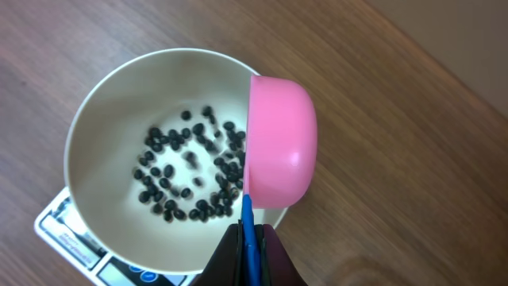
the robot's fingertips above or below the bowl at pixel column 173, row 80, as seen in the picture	below
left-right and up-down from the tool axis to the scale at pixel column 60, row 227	18 cm to the left and 10 cm down
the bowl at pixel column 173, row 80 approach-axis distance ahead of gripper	16 cm
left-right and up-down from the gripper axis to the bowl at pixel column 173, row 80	7 cm to the left and 3 cm up
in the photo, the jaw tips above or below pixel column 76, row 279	above
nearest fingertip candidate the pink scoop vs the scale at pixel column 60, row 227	the pink scoop
